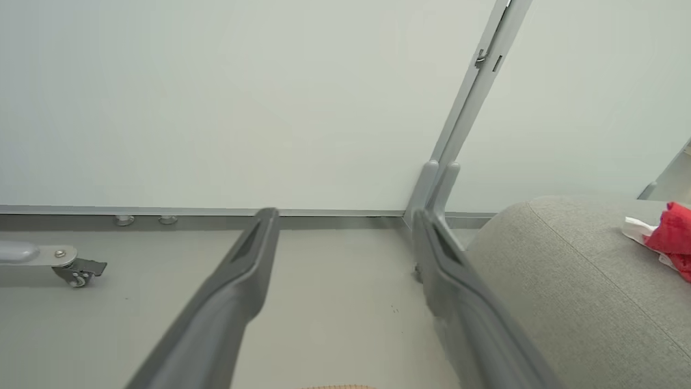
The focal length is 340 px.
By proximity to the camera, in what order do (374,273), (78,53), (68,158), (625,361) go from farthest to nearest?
(374,273)
(68,158)
(78,53)
(625,361)

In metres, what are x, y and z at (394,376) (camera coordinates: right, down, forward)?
(0.085, 0.318, 0.577)

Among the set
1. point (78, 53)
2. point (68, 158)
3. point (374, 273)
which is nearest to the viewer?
point (78, 53)

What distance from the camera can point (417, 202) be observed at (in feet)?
2.825

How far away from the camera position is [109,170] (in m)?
0.590

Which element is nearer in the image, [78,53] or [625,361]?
[625,361]

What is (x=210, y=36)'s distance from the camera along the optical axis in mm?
524

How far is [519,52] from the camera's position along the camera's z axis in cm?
72.4

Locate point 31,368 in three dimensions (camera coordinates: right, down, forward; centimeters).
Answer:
(-45.3, 25.1, 44.0)

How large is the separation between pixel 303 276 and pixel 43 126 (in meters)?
0.532

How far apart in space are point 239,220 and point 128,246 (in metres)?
0.240

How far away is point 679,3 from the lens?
766 millimetres

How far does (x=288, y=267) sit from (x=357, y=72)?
0.423 m

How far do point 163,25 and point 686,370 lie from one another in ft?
2.556

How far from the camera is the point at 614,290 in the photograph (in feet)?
1.321

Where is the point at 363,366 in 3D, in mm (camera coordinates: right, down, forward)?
(32, 302, 579)

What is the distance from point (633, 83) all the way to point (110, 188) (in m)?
1.256

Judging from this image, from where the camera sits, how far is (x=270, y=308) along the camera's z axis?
2.042 ft

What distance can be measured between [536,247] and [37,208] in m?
0.857

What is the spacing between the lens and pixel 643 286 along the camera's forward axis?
1.295 feet

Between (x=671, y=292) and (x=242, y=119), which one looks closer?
(x=671, y=292)

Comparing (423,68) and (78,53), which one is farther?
(423,68)

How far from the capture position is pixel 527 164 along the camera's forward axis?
930 millimetres
